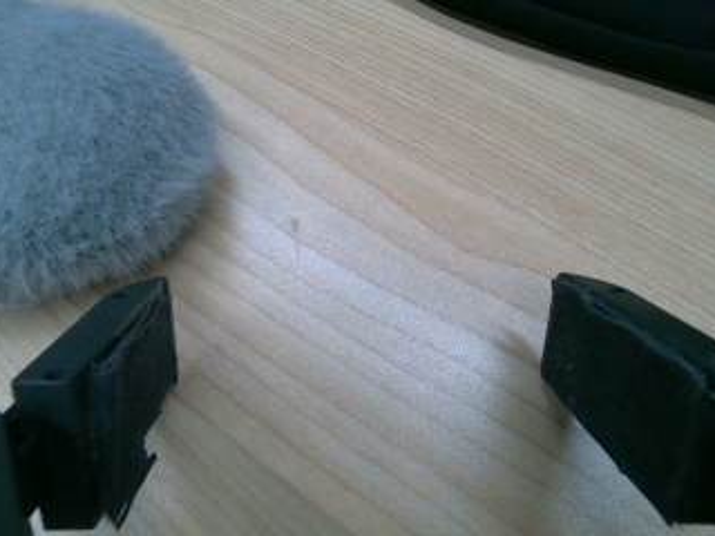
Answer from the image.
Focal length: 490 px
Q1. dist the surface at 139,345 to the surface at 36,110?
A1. 5.4 centimetres

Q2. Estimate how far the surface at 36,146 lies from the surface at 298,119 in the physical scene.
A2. 7.1 centimetres

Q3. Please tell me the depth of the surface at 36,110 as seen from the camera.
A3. 8.8 centimetres

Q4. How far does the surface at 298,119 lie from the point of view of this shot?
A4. 13.9 centimetres

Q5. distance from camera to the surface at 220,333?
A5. 10.6 centimetres

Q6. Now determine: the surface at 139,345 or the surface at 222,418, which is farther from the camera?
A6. The surface at 222,418

